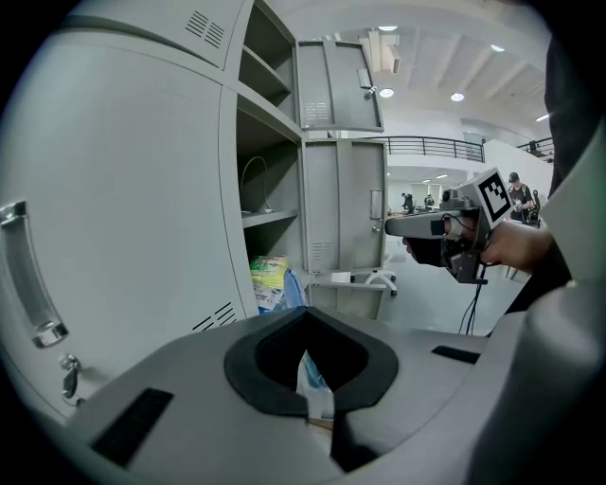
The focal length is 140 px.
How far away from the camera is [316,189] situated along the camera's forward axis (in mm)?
416

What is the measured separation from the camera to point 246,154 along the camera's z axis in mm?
502

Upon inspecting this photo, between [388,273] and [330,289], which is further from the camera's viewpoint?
[388,273]

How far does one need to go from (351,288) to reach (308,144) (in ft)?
1.571

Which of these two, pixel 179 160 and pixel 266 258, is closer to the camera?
pixel 179 160

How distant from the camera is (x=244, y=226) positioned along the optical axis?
27.6 centimetres

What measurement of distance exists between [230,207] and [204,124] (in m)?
0.115

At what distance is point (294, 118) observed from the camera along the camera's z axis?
1.266 feet

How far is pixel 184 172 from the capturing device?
4.70 inches

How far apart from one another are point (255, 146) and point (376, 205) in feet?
1.464

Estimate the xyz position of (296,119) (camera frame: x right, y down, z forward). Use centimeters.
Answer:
(-2.1, -38.4, 37.0)

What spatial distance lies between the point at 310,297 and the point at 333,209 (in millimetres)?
323

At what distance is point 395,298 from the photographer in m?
1.287

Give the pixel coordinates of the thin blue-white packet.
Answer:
[310, 374]

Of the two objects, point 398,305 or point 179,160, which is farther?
point 398,305

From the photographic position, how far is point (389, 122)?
4.482 meters

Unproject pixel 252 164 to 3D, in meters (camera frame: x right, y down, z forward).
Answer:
(-0.202, -0.307, 0.509)

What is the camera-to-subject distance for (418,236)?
165 millimetres
